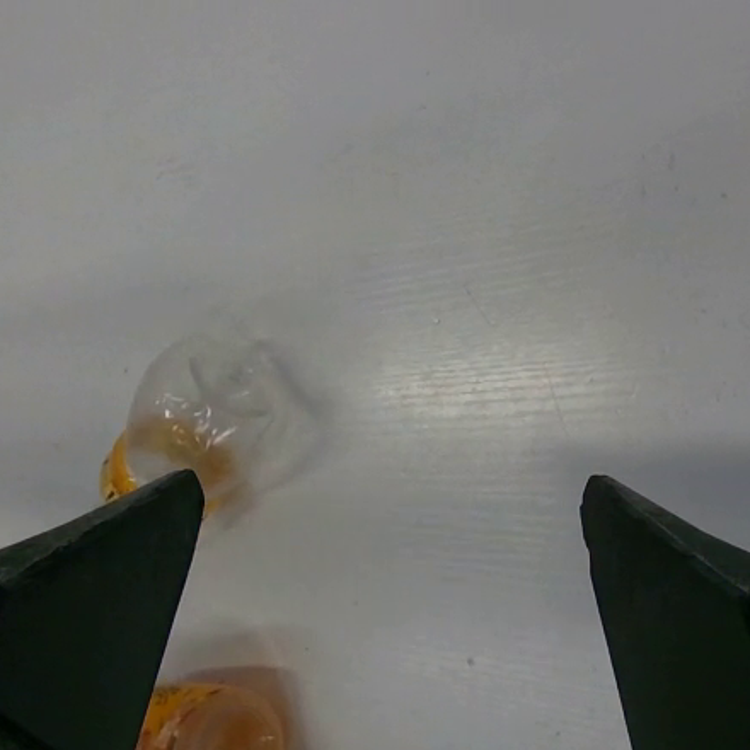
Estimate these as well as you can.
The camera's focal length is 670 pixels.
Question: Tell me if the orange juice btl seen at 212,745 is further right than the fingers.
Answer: No.

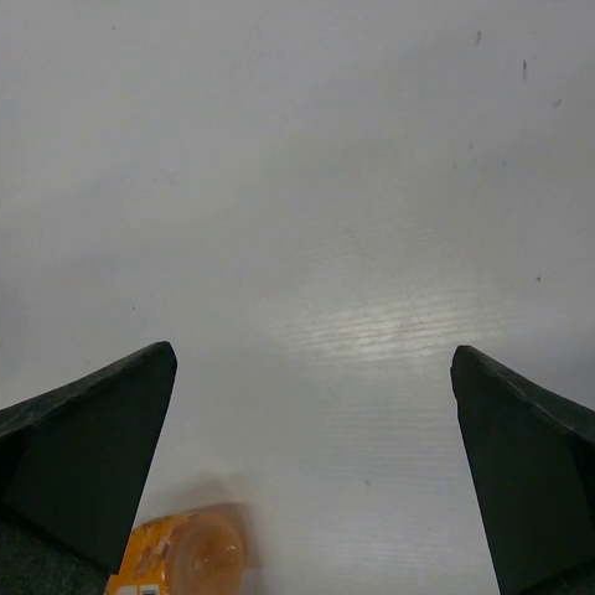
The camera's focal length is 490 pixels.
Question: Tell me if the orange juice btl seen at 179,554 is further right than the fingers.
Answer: No.

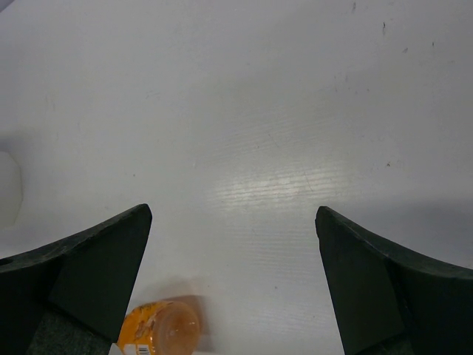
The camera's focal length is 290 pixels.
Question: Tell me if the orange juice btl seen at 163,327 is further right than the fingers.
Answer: No.

